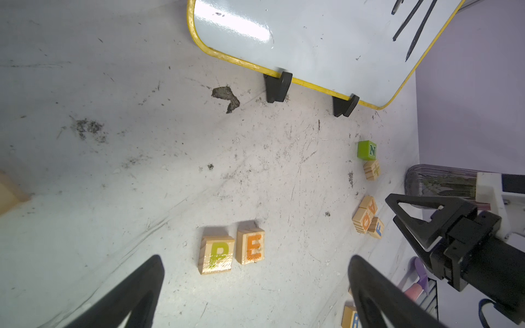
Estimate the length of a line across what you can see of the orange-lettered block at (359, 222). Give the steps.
True size ≈ 4.1 cm
Edge pixels: (356, 230), (367, 208)
Size in pixels = √((367 - 356)² + (230 - 208)²) = 25 px
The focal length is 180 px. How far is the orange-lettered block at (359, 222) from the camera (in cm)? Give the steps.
Distance from the camera = focal length · true size / size in pixels = 180 · 4.1 / 25 = 29.5 cm
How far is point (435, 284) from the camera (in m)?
0.573
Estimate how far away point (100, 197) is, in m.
0.143
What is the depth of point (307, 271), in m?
0.264
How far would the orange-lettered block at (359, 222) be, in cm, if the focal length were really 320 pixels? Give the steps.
Distance from the camera = focal length · true size / size in pixels = 320 · 4.1 / 25 = 52.5 cm
